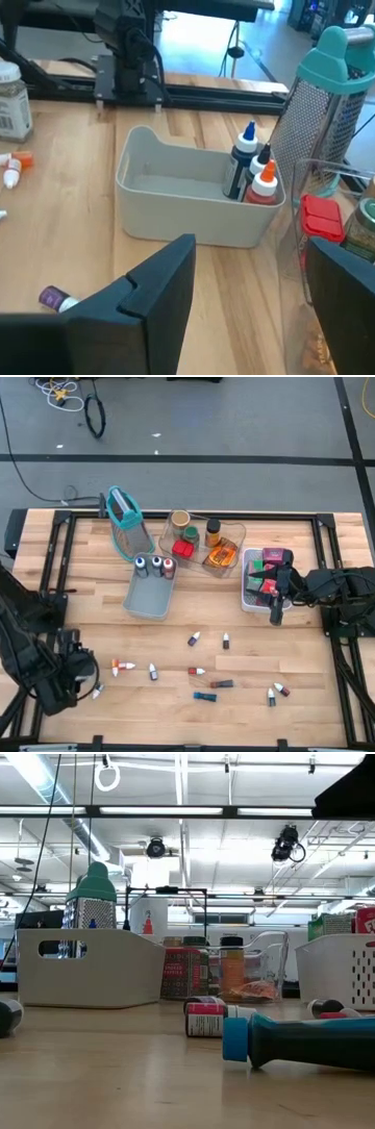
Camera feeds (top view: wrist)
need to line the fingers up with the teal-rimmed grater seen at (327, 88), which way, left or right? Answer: For the teal-rimmed grater seen at (327, 88), it's right.
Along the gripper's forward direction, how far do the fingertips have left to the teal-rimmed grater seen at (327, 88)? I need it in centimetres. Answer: I'd say 35.0 cm.
